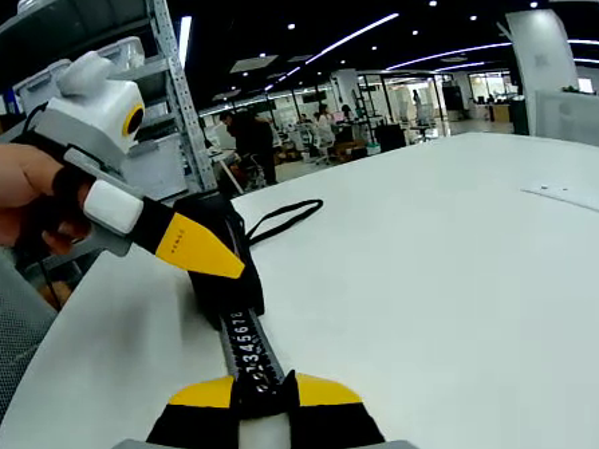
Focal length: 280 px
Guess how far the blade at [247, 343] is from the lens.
0.5 feet
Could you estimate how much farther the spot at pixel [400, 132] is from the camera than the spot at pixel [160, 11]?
10.9 feet
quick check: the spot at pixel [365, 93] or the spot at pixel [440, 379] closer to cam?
the spot at pixel [440, 379]
